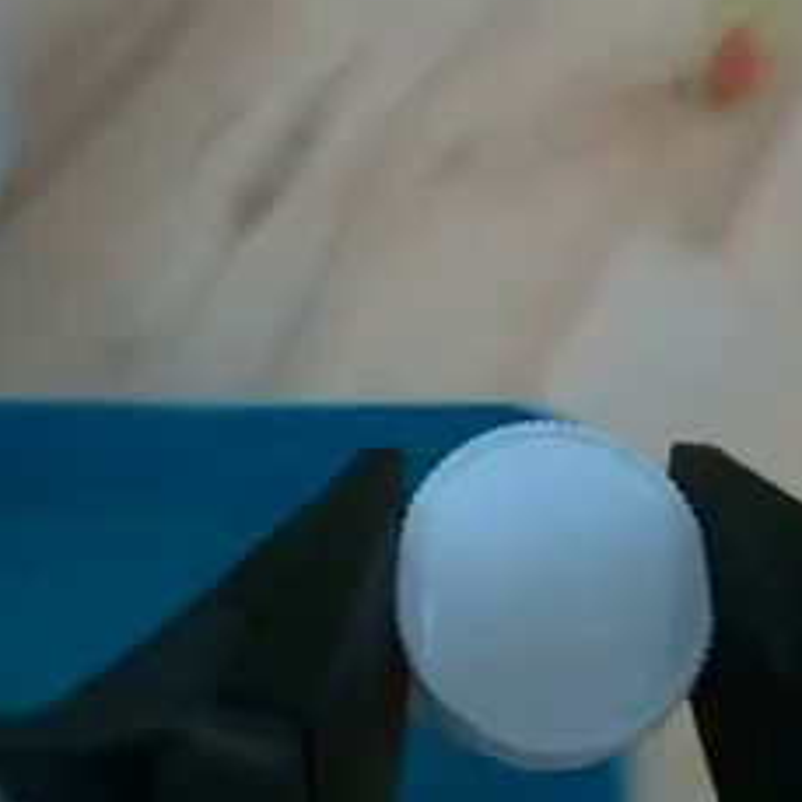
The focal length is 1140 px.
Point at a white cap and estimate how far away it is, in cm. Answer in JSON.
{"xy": [555, 607], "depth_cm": 8.9}
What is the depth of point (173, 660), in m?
0.07
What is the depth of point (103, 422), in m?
0.20
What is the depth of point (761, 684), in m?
0.08
